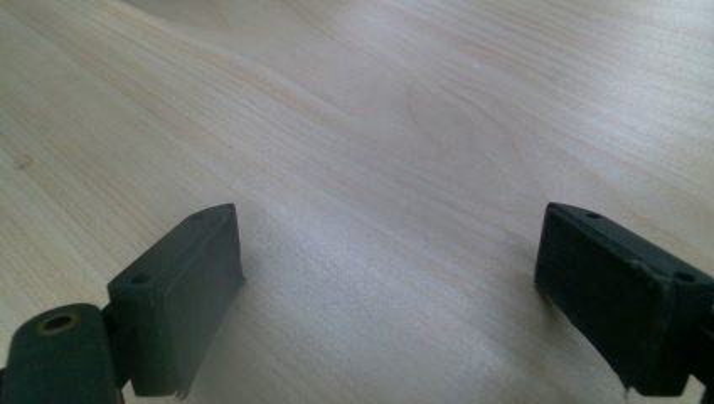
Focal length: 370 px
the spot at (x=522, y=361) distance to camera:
91 mm.
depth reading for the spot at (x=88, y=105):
132 mm.
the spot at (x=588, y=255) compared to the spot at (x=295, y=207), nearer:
The spot at (x=588, y=255).
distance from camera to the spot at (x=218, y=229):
74 mm.
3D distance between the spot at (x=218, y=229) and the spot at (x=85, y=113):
97 mm.
